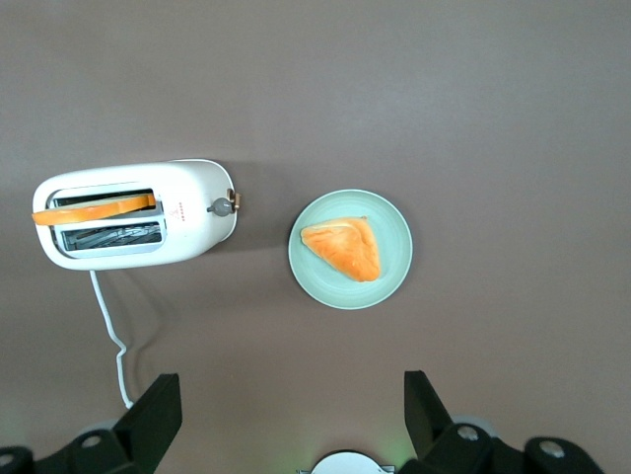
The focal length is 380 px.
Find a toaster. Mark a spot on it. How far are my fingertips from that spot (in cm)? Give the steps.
Where the fingertips would meet: at (296, 368), depth ≈ 15.5 cm
Toaster: at (184, 214), depth ≈ 46.5 cm
Forward = object depth - fingertip depth = 46.5 - 15.5 = 31.0 cm
Right of the fingertips ≈ -15.6 cm
Down from the fingertips ≈ -8.2 cm
Straight-line distance = √(forward² + right² + down²) = √(31.0² + (-15.6)² + (-8.2)²) = 35.7 cm
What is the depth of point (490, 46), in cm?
56.9
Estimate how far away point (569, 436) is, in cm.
69.1
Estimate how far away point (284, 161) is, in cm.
61.0
